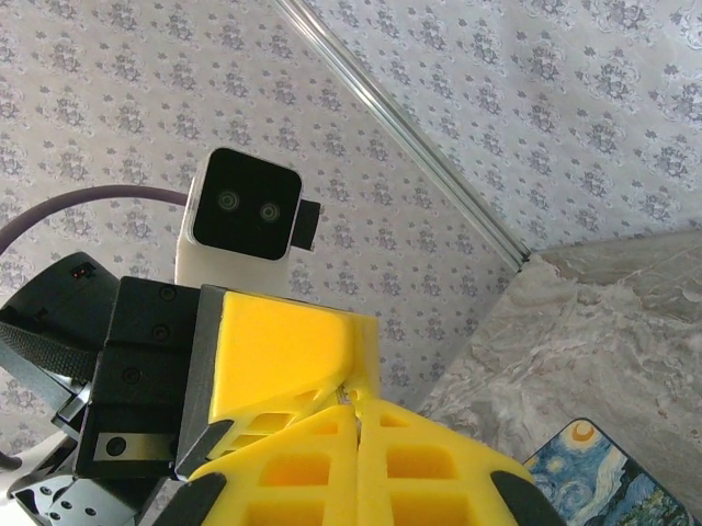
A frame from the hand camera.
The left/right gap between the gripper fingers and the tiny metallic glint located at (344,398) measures 3 millimeters to the left.
